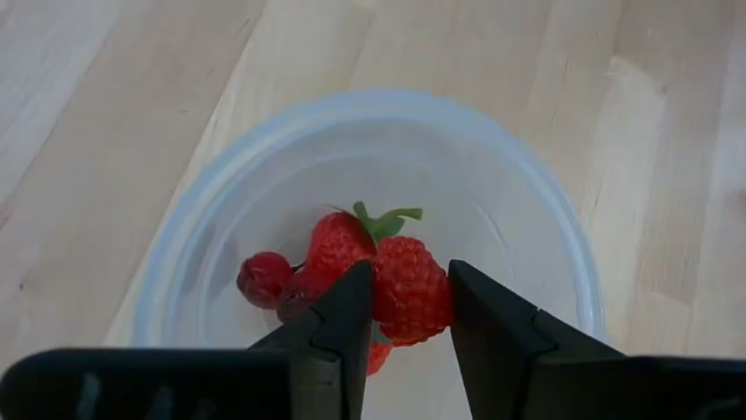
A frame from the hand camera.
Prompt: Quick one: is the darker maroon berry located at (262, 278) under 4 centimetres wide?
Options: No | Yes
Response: Yes

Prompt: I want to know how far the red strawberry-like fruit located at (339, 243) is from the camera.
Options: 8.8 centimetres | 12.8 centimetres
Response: 12.8 centimetres

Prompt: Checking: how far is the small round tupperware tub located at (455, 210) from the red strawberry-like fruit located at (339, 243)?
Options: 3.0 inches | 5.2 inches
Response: 3.0 inches

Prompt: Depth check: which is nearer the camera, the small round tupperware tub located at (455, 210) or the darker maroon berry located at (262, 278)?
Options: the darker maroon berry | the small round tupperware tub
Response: the darker maroon berry

